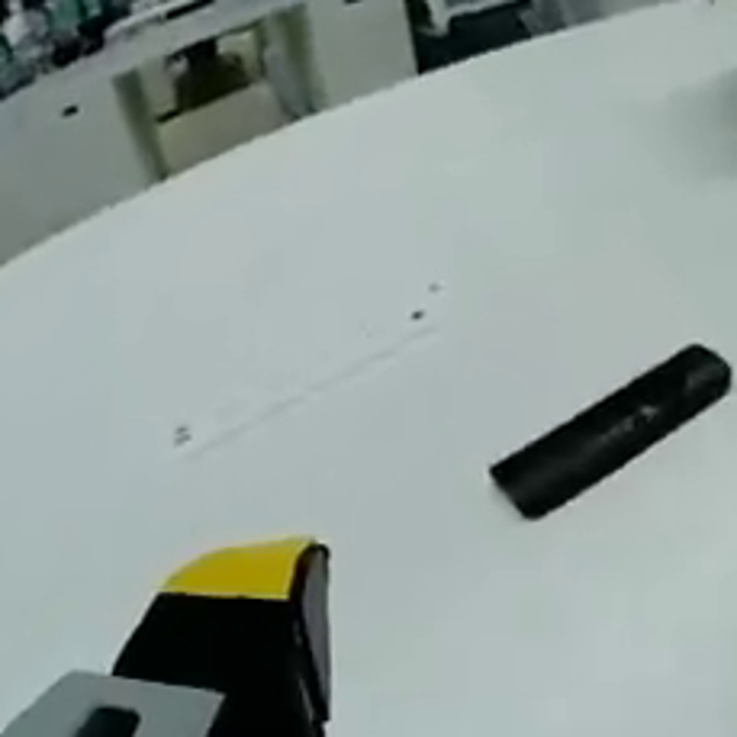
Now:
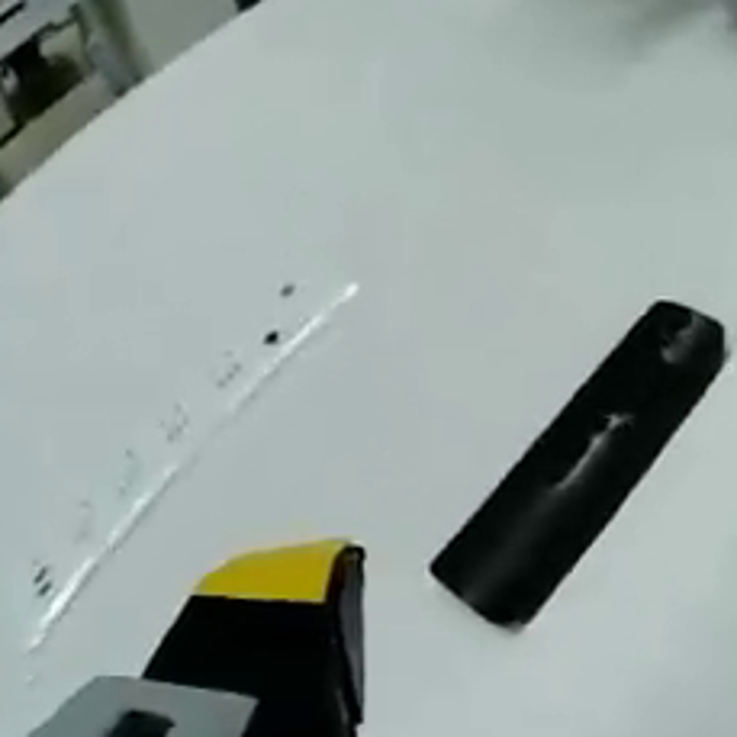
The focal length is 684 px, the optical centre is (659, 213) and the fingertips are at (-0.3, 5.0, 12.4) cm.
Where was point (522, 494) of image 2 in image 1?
[567, 441]
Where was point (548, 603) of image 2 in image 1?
[563, 514]
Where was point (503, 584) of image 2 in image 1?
[537, 491]
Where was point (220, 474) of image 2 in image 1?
[317, 417]
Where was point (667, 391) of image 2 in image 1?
[680, 403]
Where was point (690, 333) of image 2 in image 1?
[708, 370]
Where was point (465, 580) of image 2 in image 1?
[513, 481]
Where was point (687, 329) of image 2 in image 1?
[707, 367]
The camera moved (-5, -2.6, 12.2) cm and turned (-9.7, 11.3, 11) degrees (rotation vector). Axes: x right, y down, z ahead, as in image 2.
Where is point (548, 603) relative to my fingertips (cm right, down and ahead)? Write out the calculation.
Same point in image 1: (563, 514)
Lens distortion: too large to triangulate
Estimated depth: about 20.9 cm
Right of the camera: about -3.9 cm
Down from the camera: about 13.6 cm
From the fingertips = (right, down, depth) - fingertips = (-3.9, 13.6, 20.9) - (-0.3, 5.0, 12.4) = (-3.6, 8.6, 8.5) cm
Between the fingers? no
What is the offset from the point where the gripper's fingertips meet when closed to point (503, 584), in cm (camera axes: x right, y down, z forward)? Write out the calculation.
Same point in image 1: (537, 491)
Lens distortion: too large to triangulate
Estimated depth: about 20.7 cm
Right of the camera: about -5.4 cm
Down from the camera: about 12.8 cm
From the fingertips = (right, down, depth) - fingertips = (-5.4, 12.8, 20.7) - (-0.3, 5.0, 12.4) = (-5.1, 7.8, 8.3) cm
Between the fingers? no
